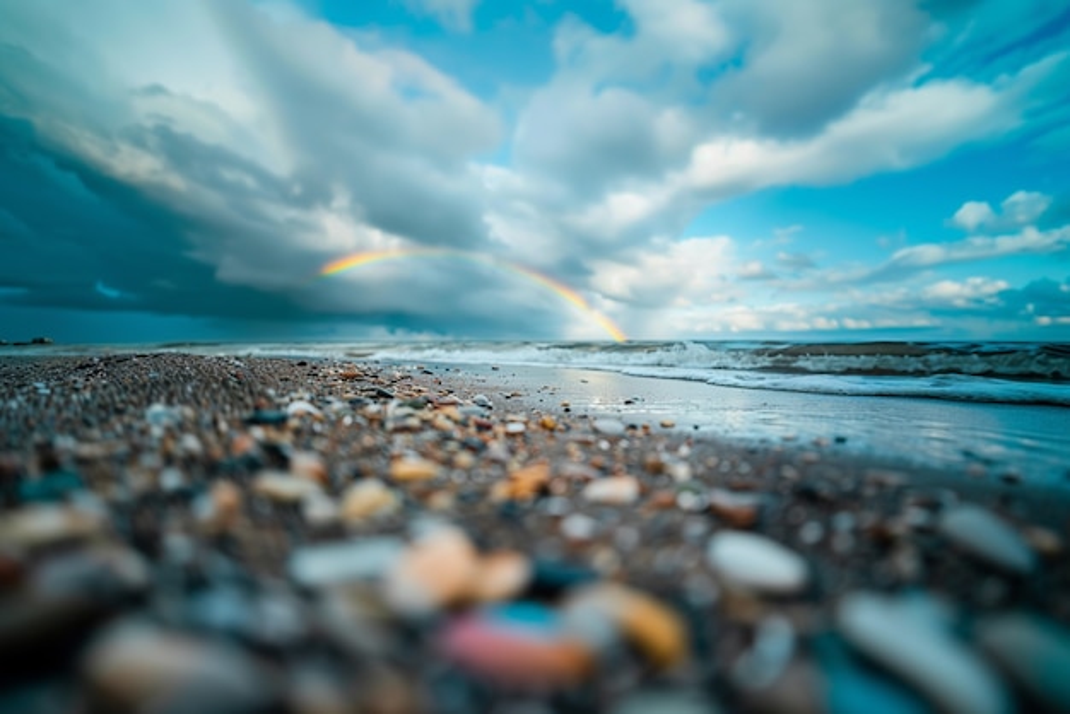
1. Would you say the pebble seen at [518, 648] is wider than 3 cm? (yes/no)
no
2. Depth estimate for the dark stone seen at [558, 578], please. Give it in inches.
5.5 in
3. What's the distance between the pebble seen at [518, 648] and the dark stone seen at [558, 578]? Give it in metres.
0.028 m
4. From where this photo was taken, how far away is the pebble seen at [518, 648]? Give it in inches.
4.5 in
